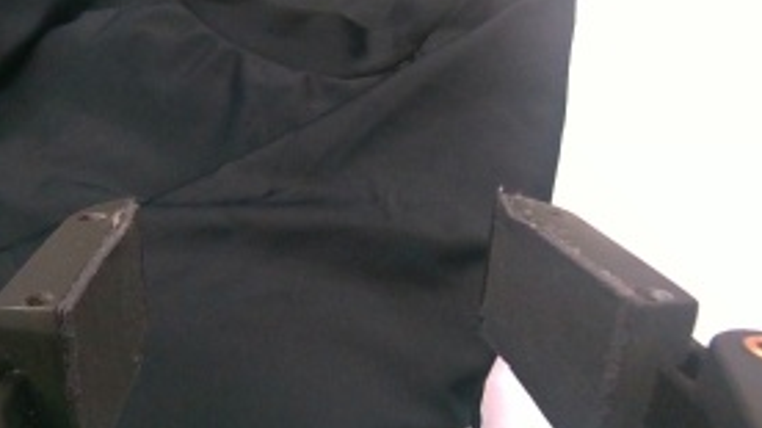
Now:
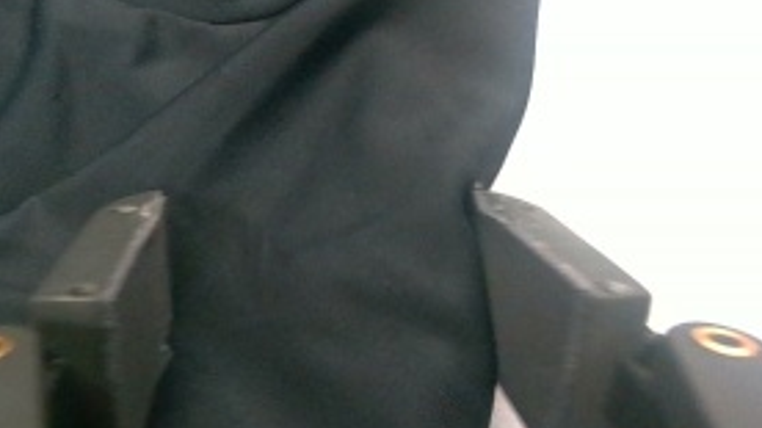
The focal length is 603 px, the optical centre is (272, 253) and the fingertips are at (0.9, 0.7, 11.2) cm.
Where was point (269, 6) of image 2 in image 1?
[382, 65]
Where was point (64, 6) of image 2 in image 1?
[254, 72]
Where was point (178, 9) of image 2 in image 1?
[323, 70]
